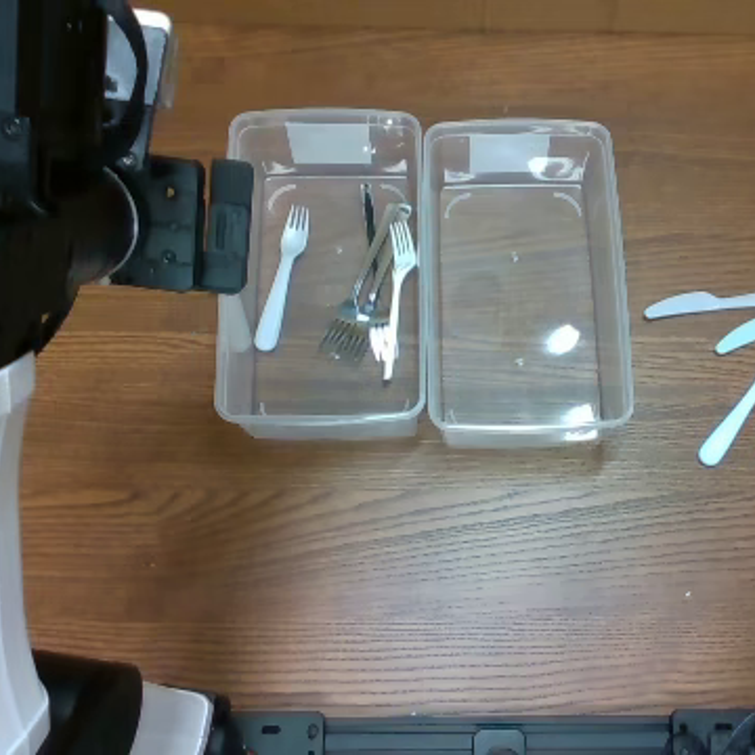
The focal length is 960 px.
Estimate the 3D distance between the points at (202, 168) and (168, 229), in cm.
3.4
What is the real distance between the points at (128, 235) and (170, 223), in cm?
3.6
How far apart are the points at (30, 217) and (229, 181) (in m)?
0.181
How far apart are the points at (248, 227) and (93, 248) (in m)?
0.109
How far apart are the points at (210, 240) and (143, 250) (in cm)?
3.5
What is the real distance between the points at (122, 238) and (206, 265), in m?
0.070
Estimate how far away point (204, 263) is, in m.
0.493
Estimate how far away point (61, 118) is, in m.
0.360
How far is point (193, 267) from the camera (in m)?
0.474
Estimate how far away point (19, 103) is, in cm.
34.0
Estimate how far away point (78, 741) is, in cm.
41.0
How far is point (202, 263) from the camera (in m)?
0.483
